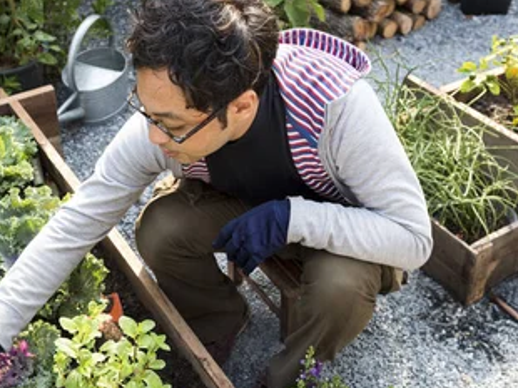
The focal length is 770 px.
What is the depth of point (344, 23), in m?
4.016
